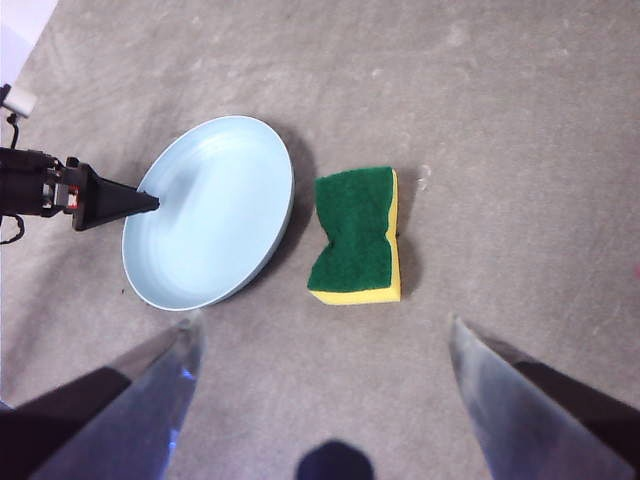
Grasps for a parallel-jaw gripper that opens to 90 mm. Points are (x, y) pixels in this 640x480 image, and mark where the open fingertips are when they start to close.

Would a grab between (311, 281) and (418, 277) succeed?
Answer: Yes

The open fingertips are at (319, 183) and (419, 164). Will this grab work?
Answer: No

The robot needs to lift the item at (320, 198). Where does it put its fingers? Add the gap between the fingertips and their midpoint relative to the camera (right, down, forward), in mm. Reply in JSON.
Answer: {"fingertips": [[319, 246], [414, 235]], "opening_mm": 80, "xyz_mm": [29, 2, 357]}

